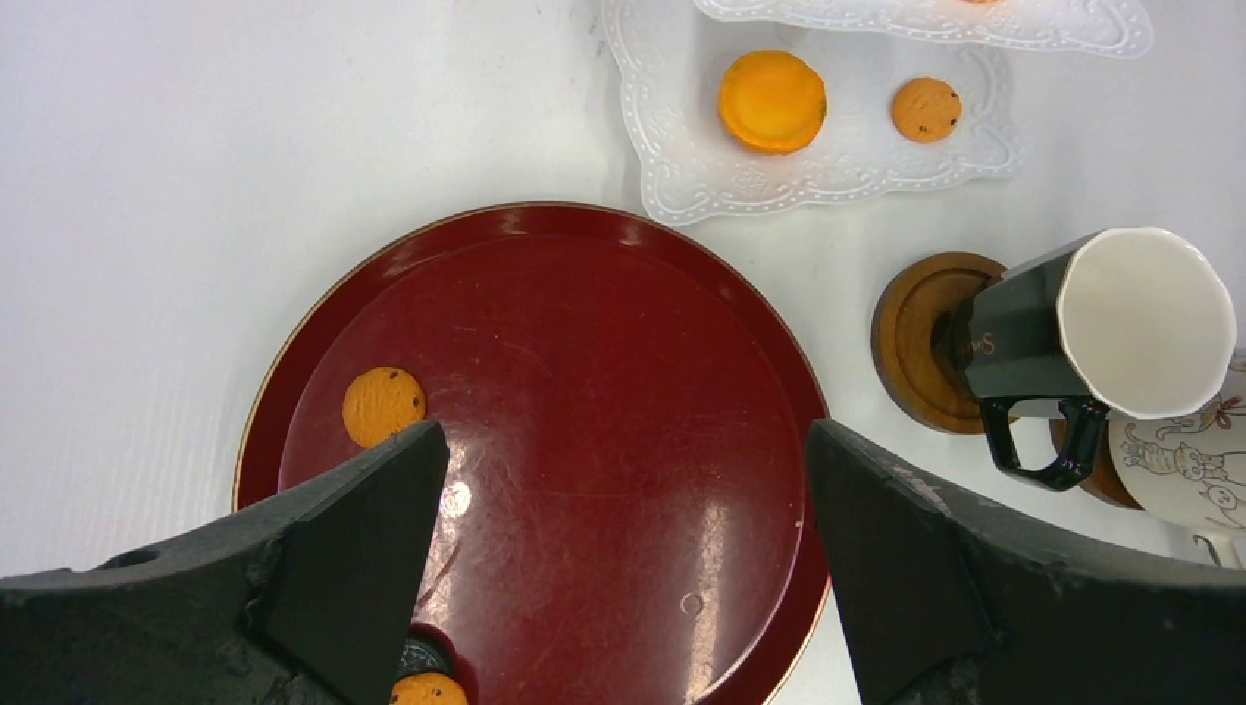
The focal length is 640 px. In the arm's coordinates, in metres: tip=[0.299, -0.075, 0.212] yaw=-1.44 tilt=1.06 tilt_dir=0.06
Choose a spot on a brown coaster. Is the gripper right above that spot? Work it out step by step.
Brown coaster: at (949, 275)
Spot straight below the gripper: (582, 451)
Gap right in the picture ≈ 0.219 m
Gap up in the picture ≈ 0.102 m
Picture right, in the arm's axes = (cos(yaw), sin(yaw)) = (cos(-1.44), sin(-1.44)) = (0.130, -0.991)
Picture up, in the arm's axes = (-sin(yaw), cos(yaw)) = (0.991, 0.130)
Move = gap right × picture right + gap up × picture up = 0.219 × (0.130, -0.991) + 0.102 × (0.991, 0.130) = (0.130, -0.204) m
Target = tip + move = (0.299, -0.075) + (0.130, -0.204) = (0.429, -0.279) m
Length of the move = √(0.130² + (-0.204)²) = 0.242 m
Lined up (within 0.02 m)? 0.242 ≥ 0.02, so no
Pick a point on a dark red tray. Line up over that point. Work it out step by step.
Dark red tray: at (625, 586)
Spot straight below the gripper: (582, 451)
Gap right in the picture ≈ 0.023 m
Gap up in the picture ≈ -0.072 m
Picture right, in the arm's axes = (cos(yaw), sin(yaw)) = (cos(-1.44), sin(-1.44)) = (0.130, -0.991)
Picture up, in the arm's axes = (-sin(yaw), cos(yaw)) = (0.991, 0.130)
Move = gap right × picture right + gap up × picture up = 0.023 × (0.130, -0.991) + (-0.072) × (0.991, 0.130) = (-0.068, -0.032) m
Target = tip + move = (0.299, -0.075) + (-0.068, -0.032) = (0.231, -0.107) m
Length of the move = √((-0.068)² + (-0.032)²) = 0.075 m
Lined up to begin with (within 0.02 m)? 0.075 ≥ 0.02, so no
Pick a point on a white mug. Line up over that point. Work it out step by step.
White mug: at (1179, 456)
Spot straight below the gripper: (582, 451)
Gap right in the picture ≈ 0.298 m
Gap up in the picture ≈ -0.006 m
Picture right, in the arm's axes = (cos(yaw), sin(yaw)) = (cos(-1.44), sin(-1.44)) = (0.130, -0.991)
Picture up, in the arm's axes = (-sin(yaw), cos(yaw)) = (0.991, 0.130)
Move = gap right × picture right + gap up × picture up = 0.298 × (0.130, -0.991) + (-0.006) × (0.991, 0.130) = (0.033, -0.296) m
Target = tip + move = (0.299, -0.075) + (0.033, -0.296) = (0.332, -0.371) m
Length of the move = √(0.033² + (-0.296)²) = 0.298 m
Lined up to begin with (within 0.02 m)? 0.298 ≥ 0.02, so no
